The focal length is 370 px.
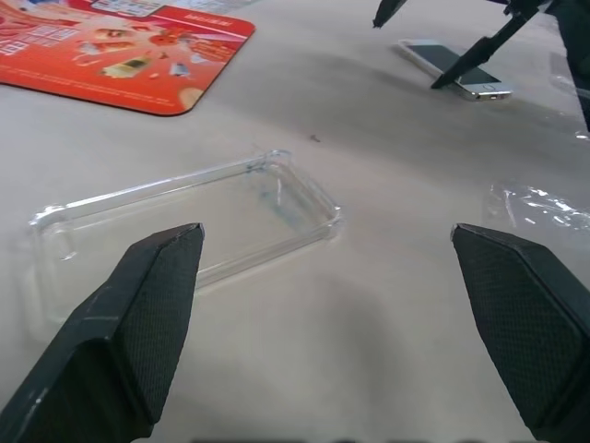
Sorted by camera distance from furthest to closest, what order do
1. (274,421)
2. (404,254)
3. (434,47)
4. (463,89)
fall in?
(434,47) > (463,89) > (404,254) > (274,421)

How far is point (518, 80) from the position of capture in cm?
35.4

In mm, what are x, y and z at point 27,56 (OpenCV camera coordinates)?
(-178, -110, 238)

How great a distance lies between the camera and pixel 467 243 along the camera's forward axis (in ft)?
0.310

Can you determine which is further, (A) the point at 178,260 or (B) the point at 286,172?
(B) the point at 286,172

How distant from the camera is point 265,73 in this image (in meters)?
0.280

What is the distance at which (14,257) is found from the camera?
13.0 centimetres

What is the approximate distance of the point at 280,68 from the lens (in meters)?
0.289

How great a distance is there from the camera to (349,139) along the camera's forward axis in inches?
9.00

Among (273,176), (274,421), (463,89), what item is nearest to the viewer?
(274,421)

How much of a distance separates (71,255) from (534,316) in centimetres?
14.7

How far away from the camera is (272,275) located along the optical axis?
5.77 inches

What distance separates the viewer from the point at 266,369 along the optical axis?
0.117 meters

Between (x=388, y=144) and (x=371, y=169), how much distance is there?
3.4 centimetres

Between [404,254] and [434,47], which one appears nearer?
[404,254]

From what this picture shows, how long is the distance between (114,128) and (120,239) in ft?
0.280

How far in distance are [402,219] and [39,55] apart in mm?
258

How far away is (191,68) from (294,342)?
21.7cm

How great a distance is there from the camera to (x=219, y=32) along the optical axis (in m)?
0.315

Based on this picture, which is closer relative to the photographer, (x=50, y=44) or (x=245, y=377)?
(x=245, y=377)

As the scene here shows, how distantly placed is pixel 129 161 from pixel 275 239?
8.6cm

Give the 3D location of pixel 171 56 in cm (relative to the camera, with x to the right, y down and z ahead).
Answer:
(-9.2, -12.3, 26.9)

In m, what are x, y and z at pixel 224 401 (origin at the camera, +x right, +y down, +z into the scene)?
(-0.021, 0.054, 0.108)
